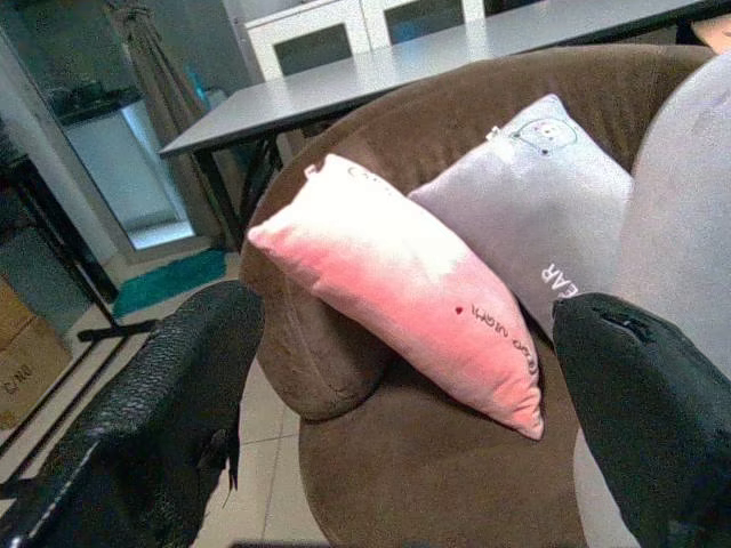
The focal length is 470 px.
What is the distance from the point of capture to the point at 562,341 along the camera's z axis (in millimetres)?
99

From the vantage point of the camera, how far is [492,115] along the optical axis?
0.73 m

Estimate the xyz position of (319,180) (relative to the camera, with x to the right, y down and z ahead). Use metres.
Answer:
(-0.063, -0.114, 0.570)

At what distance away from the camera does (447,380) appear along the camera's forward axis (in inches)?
20.98

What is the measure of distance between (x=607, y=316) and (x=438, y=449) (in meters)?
0.52

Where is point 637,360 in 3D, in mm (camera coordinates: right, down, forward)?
(42, 14, 73)

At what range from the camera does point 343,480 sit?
0.58 metres

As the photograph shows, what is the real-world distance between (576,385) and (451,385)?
0.46 metres

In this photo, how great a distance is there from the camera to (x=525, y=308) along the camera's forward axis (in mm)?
614

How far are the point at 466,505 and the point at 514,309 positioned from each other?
0.752 feet

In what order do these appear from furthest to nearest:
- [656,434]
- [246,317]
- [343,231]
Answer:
1. [343,231]
2. [246,317]
3. [656,434]

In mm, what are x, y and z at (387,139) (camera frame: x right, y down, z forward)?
(27, -213, 740)

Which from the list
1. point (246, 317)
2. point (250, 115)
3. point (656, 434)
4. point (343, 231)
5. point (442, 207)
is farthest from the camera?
point (250, 115)

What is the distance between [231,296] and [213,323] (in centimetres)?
1.2

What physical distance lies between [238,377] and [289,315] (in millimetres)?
509

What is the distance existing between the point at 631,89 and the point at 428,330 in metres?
0.49

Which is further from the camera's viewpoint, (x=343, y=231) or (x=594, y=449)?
(x=343, y=231)

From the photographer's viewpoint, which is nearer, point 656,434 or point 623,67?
point 656,434

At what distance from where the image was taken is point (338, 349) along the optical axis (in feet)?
2.00

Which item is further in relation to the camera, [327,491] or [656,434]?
[327,491]

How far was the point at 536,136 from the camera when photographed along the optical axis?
631 mm

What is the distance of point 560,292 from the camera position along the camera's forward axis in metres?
0.57

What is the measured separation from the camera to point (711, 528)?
0.199 ft
